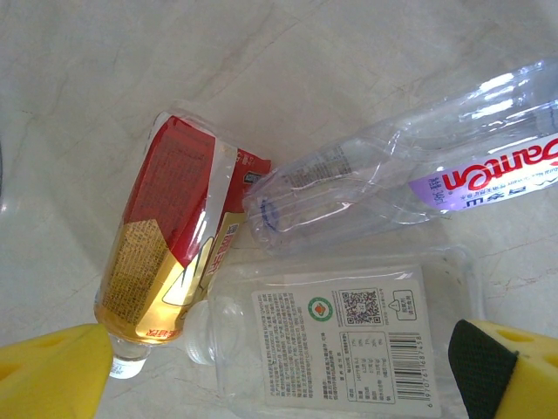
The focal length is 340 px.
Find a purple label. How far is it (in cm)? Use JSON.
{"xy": [526, 168], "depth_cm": 13.5}
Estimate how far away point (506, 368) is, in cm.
7.1
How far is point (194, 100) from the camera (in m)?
0.262
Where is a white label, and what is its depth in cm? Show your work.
Position in the image: (345, 344)
Endpoints: (263, 360), (430, 338)
Size in pixels = sqrt((430 - 263)^2 + (360 - 338)^2) = 168 px
Physical size ≈ 8.4 cm
Depth = focal length * physical size / size in pixels = 340 * 8.4 / 168 = 17.0 cm
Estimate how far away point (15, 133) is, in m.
0.355
